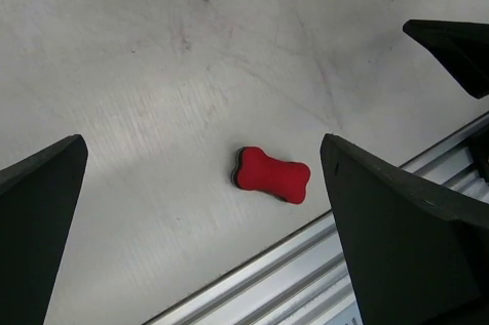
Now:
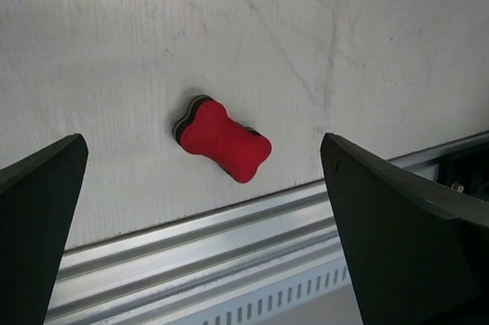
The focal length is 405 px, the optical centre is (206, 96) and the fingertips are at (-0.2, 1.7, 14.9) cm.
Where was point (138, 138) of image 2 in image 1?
[208, 193]
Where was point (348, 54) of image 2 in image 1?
[340, 84]
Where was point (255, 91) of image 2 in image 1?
[281, 133]
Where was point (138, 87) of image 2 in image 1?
[195, 155]
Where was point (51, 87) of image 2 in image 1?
[138, 172]
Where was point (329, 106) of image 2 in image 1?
[343, 126]
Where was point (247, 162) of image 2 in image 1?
[295, 186]
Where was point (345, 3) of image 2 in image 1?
[321, 49]
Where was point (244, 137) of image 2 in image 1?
[286, 168]
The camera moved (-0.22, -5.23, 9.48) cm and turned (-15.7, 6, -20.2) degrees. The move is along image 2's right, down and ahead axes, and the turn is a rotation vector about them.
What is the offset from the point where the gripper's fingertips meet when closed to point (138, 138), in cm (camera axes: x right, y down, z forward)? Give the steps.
Match in image 1: (208, 193)
Lens distortion: small
Corrected for the turn = (208, 193) rotated by (15.7, -6, 20.2) degrees = (153, 70)
Shift in y = 70 - 138 = -68 px
Pixels from centre = 70 - 96 = -26 px
Depth = (focal length · move down - pixels from centre · move ahead) / shift = (405 · (-5.23) - (-26) · 9.48) / (-68) = (-2118.15 - (-246.48)) / (-68) = -1871.67 / (-68) = 27.5 cm
Right of the camera = (x - centre x) · depth / focal length = (138 - 206) · 27.5 / 405 = -4.6 cm
Down from the camera = (y - centre y) · depth / focal length = (138 - 96) · 27.5 / 405 = 2.9 cm
Offset = (right, down, depth) - fingertips = (-4.6, 2.9, 27.5) - (-0.2, 1.7, 14.9) = (-4.4, 1.2, 12.6) cm
Would closing now pinch that exact spot? no
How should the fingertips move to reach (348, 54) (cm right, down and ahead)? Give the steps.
Match in image 1: (340, 84)
Lens distortion: small
Corrected for the turn = (340, 84) rotated by (15.7, -6, 20.2) degrees = (314, 14)
Shift in y = 14 - 54 = -40 px
Pixels from centre = 14 - 96 = -82 px
Depth = (focal length · move down - pixels from centre · move ahead) / shift = (405 · (-5.23) - (-82) · 9.48) / (-40) = (-2118.15 - (-777.36)) / (-40) = -1340.79 / (-40) = 33.5 cm
Right of the camera = (x - centre x) · depth / focal length = (348 - 206) · 33.5 / 405 = 11.7 cm
Down from the camera = (y - centre y) · depth / focal length = (54 - 96) · 33.5 / 405 = -3.5 cm
Offset = (right, down, depth) - fingertips = (11.7, -3.5, 33.5) - (-0.2, 1.7, 14.9) = (11.9, -5.2, 18.6) cm
Would closing now pinch that exact spot? no
